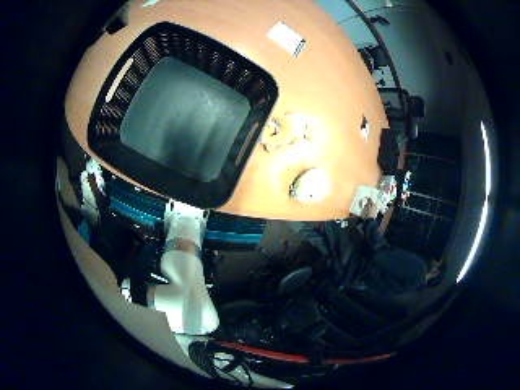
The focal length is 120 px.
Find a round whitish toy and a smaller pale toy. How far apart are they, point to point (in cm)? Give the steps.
Round whitish toy: at (309, 184), depth ≈ 39.8 cm
Smaller pale toy: at (294, 130), depth ≈ 33.0 cm
Difference in the image plane ≈ 17.3 cm
Depth difference = 39.8 − 33.0 = 6.8 cm
Total distance = √(difference in the image plane² + depth difference²) = √(17.3² + 6.8²) = 18.6 cm
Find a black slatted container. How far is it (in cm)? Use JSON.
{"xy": [187, 101], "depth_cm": 24.8}
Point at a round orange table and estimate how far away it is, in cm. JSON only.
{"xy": [325, 98], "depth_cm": 50.1}
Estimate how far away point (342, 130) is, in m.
0.598
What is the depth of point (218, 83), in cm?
27.9
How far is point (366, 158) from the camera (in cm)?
83.9
